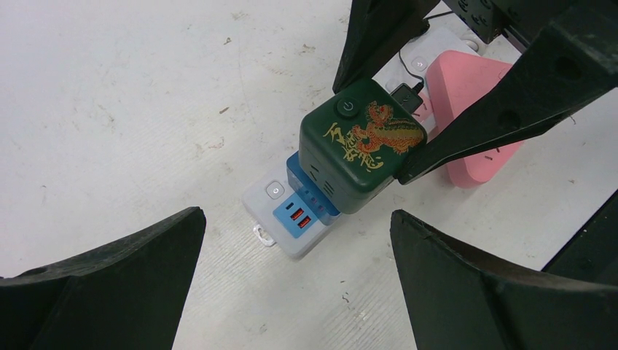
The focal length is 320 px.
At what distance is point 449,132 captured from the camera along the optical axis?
14.0 centimetres

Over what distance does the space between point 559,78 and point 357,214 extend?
250 mm

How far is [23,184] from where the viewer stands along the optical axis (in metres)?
0.328

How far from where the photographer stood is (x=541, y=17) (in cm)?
10.7

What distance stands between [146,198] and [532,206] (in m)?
0.409

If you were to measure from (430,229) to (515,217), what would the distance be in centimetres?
27.9

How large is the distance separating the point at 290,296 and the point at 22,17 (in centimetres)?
46.0

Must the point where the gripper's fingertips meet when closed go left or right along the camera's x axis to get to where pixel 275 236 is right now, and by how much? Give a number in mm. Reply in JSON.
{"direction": "left", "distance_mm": 24}

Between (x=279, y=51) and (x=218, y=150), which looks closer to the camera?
(x=218, y=150)

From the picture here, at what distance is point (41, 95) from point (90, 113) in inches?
2.46

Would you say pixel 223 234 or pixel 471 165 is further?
pixel 223 234

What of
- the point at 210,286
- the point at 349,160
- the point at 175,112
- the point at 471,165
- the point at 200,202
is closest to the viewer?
the point at 349,160

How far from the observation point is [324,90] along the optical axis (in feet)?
1.199

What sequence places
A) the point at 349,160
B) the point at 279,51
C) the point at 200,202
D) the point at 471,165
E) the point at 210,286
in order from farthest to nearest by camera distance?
the point at 279,51
the point at 200,202
the point at 210,286
the point at 471,165
the point at 349,160

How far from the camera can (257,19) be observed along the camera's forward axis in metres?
0.389

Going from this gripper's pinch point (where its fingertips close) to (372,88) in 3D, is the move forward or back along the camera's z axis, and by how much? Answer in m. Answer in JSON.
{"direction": "forward", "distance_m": 0.034}

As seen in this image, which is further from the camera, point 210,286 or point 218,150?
point 218,150

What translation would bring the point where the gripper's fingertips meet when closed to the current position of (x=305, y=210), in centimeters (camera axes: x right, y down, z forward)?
(0.4, 1.3, 14.9)

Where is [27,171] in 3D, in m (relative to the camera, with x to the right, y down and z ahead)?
(-0.298, -0.008, 0.332)

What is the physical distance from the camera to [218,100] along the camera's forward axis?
0.359 m

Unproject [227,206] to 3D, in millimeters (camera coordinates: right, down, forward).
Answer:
(-82, 29, 327)

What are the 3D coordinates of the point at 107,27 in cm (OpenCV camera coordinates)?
(-24.4, -18.5, 38.1)

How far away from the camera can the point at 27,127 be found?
34.4 cm

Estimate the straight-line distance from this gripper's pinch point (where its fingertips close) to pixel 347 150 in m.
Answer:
0.047

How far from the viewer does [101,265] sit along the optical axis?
0.080 metres

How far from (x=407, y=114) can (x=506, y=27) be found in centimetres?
6.0

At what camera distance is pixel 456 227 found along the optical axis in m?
0.326
